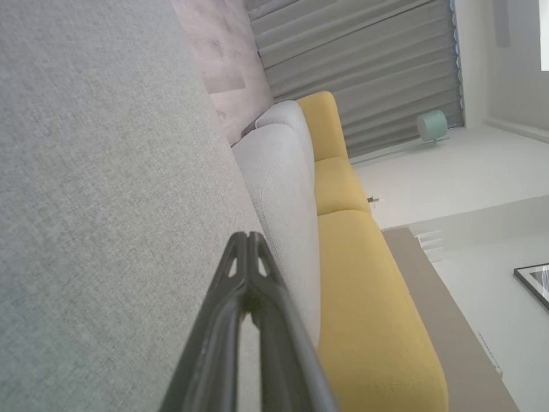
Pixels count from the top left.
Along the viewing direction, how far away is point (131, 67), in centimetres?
approximately 19.9 centimetres
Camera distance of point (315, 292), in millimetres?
approximately 882 millimetres
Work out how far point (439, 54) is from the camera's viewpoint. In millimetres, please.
approximately 3205 millimetres
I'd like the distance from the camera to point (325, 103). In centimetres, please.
approximately 274.2 centimetres
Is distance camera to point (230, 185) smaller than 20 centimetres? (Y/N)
N
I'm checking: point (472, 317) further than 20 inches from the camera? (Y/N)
Y
